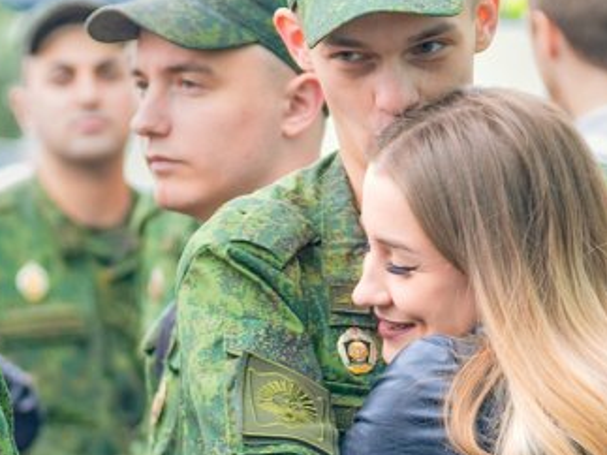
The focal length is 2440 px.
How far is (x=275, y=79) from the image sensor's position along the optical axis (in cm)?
506

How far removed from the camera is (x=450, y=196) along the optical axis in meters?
3.45

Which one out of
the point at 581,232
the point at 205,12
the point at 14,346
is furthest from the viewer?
the point at 14,346

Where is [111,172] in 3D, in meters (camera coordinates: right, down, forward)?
(-0.54, -0.16, 6.91)

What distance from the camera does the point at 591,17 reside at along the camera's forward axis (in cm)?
617

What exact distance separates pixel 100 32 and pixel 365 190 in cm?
159

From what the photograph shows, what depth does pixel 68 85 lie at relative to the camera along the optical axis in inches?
270

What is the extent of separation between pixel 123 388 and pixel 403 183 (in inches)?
130

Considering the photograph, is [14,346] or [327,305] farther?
[14,346]

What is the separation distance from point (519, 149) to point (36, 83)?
3618 millimetres

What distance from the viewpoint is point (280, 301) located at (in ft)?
11.8

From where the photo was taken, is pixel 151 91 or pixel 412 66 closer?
pixel 412 66

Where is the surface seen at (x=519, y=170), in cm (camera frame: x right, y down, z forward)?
(31, -8, 348)

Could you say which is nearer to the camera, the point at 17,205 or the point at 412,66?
the point at 412,66

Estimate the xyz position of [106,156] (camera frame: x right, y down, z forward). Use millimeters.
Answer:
(-551, -196, 6855)

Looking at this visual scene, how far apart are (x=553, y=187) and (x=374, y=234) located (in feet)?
0.87

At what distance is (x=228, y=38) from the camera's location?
16.4 ft

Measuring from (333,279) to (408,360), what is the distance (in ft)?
1.12

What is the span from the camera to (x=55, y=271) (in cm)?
670

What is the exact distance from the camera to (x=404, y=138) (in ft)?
11.6

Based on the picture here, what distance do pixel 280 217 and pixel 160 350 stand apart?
3.31ft

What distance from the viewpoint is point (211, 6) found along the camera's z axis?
16.5 ft

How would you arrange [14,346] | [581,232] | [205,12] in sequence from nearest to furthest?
[581,232] < [205,12] < [14,346]
